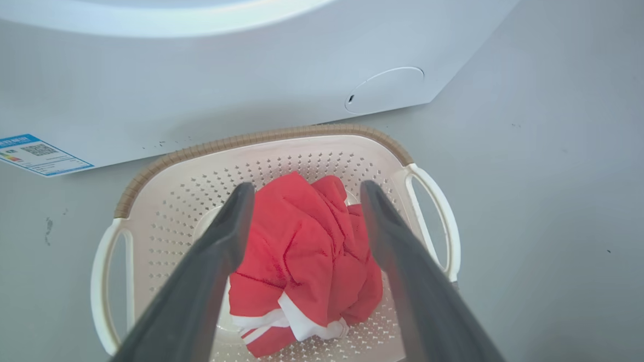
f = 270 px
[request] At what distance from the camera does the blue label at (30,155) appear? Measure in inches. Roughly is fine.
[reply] 12 inches.
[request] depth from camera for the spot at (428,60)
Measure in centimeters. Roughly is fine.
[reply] 33 centimeters.
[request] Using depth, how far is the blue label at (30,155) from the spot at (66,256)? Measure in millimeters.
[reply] 151 millimeters.
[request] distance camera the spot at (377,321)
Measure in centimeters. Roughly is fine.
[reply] 33 centimeters.
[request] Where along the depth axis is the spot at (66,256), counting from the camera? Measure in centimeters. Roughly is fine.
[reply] 37 centimeters.
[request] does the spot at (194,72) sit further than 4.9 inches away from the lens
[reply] Yes.
